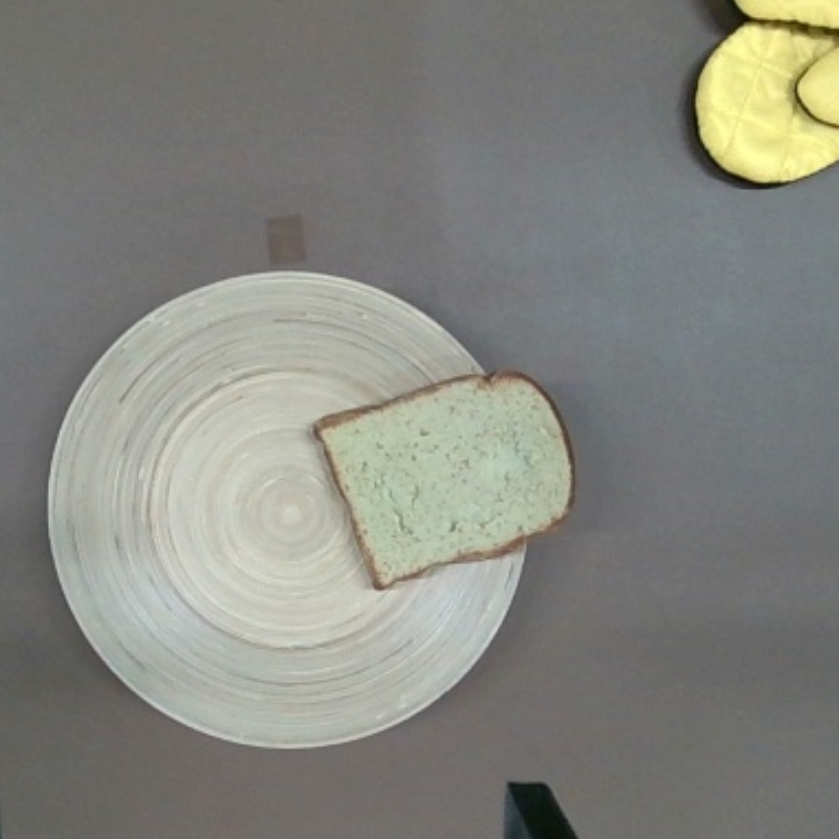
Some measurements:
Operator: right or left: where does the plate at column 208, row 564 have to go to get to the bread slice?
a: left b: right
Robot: b
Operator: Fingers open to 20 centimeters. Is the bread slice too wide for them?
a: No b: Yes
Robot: a
